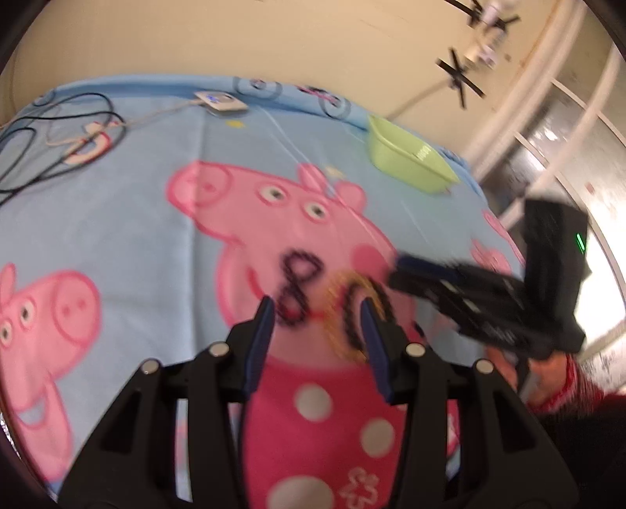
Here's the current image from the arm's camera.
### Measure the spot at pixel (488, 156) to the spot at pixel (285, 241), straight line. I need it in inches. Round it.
roughly 32 in

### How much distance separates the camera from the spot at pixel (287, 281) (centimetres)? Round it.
About 18 cm.

